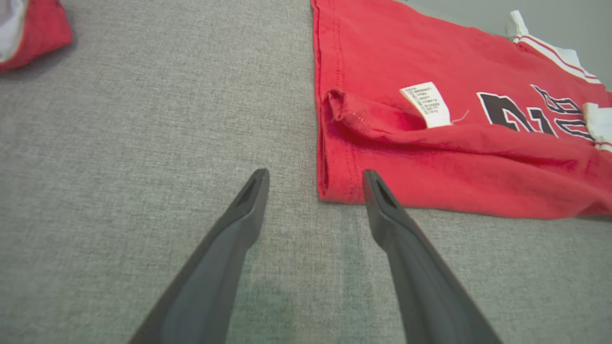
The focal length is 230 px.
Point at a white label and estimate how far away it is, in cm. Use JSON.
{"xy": [421, 93], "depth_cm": 14.6}
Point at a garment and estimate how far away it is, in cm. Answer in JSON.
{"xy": [502, 160], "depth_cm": 15.1}
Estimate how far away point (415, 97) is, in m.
0.14
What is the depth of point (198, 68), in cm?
14.4
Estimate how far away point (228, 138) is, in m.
0.13
